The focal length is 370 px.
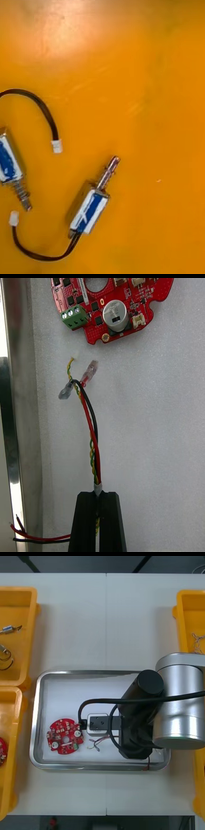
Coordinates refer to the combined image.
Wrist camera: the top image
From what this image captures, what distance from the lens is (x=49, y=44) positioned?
21.4cm

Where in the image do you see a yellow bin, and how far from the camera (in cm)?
[137,49], 22.6 cm

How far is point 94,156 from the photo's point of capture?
238mm

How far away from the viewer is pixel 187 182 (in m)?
0.259

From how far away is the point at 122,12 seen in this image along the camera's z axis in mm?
219

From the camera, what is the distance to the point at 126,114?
235mm

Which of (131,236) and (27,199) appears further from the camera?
(131,236)

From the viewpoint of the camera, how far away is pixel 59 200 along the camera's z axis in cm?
24.0

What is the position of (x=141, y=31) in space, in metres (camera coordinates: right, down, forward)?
(0.022, -0.060, 0.225)

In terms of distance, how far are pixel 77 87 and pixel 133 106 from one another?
1.46 inches

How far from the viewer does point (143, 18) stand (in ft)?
0.731

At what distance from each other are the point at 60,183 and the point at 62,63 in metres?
0.075

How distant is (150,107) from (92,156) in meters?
0.047

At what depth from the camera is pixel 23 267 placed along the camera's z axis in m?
0.247

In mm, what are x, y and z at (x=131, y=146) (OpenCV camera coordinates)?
(18, 7, 242)

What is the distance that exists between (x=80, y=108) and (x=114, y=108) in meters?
0.021

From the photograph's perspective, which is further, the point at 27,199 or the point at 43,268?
the point at 43,268
